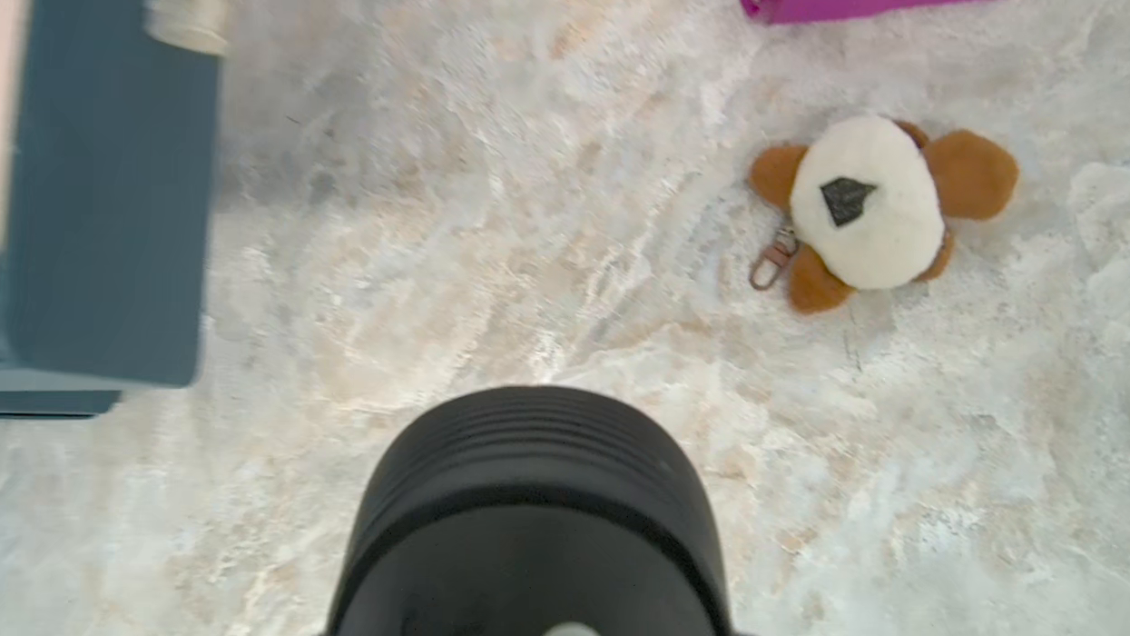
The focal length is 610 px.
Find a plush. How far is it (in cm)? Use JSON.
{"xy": [869, 189], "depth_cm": 27.3}
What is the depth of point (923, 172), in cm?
27.1
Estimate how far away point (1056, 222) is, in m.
0.299
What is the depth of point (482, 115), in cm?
33.3
